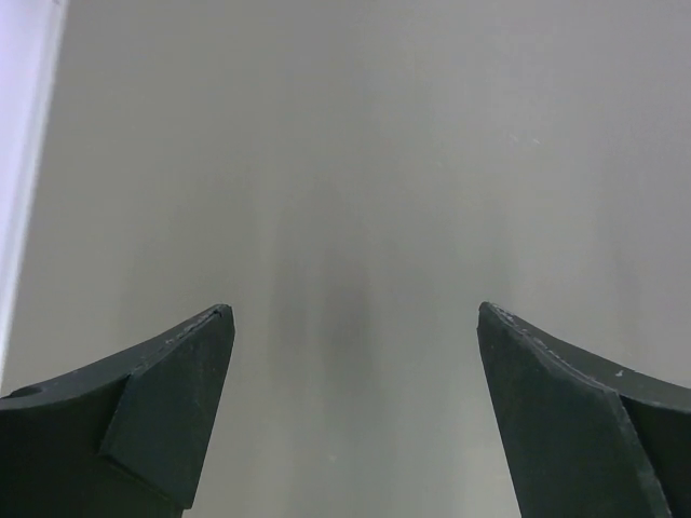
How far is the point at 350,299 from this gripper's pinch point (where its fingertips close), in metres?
0.130

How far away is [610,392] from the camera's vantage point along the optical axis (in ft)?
0.239

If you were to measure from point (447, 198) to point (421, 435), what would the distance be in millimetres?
152

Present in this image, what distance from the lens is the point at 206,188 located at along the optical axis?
315 mm

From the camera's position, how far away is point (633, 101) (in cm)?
27.7

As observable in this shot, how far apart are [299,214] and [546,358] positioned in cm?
22.6

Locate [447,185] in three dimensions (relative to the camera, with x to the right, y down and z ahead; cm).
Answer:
(6.5, -5.1, 28.5)

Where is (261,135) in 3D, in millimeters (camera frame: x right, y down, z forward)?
(-67, -94, 317)

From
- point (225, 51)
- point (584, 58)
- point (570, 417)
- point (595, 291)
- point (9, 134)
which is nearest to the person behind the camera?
point (570, 417)

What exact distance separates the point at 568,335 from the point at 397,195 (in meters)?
0.138

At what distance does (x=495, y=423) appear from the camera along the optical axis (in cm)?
24.8

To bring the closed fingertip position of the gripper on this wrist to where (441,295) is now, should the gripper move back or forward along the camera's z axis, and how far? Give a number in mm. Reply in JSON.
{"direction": "forward", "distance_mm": 121}

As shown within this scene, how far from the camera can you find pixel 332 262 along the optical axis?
286 millimetres

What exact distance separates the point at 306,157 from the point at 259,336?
0.432 ft

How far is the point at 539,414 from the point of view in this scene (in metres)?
0.099

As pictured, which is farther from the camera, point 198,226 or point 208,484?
point 198,226

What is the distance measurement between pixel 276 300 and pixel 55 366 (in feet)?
0.567

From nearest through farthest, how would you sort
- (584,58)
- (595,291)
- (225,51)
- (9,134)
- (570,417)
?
(570,417) → (595,291) → (584,58) → (225,51) → (9,134)

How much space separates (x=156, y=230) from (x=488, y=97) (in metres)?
0.260

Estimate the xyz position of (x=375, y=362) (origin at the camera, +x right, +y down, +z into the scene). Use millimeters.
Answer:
(15, 65, 267)

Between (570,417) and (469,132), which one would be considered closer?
(570,417)

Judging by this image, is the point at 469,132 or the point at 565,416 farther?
the point at 469,132

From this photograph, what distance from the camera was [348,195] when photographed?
29.5cm

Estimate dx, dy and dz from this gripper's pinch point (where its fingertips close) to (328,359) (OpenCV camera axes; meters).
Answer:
(-0.015, 0.045, 0.123)

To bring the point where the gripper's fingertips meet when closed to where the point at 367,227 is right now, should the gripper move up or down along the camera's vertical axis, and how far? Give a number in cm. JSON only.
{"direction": "up", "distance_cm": 4.1}

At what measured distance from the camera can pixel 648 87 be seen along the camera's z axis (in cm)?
27.7

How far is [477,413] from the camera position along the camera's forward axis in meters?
0.251
